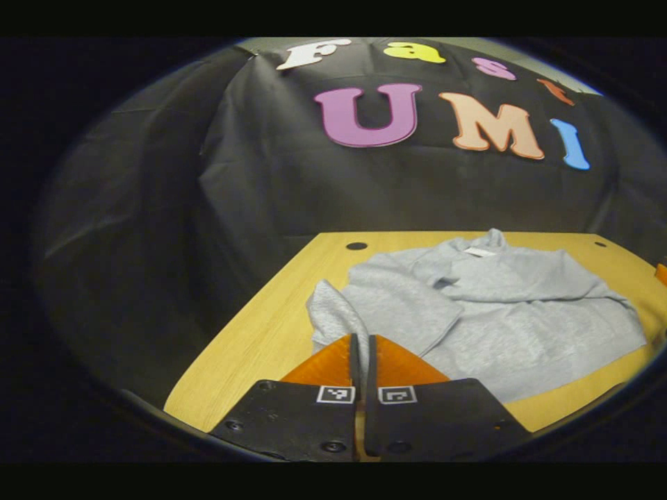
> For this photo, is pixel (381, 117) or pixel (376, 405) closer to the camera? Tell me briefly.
The closer one is pixel (376, 405).
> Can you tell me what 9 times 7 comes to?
Nine times seven is 63.
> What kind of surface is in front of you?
A light wooden tabletop
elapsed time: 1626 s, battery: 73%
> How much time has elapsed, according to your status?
1626 seconds
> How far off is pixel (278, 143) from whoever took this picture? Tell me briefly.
Looks like 62.3 cm.
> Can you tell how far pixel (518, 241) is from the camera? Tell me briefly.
Estimated at 51.1 cm.
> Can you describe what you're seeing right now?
My gripper is in front of a light wooden table with a crumpled grey garment on it, and behind that a black cloth backdrop carries colourful letters reading 'Fast UMI'.
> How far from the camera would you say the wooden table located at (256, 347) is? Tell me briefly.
I'd say 27.0 cm.
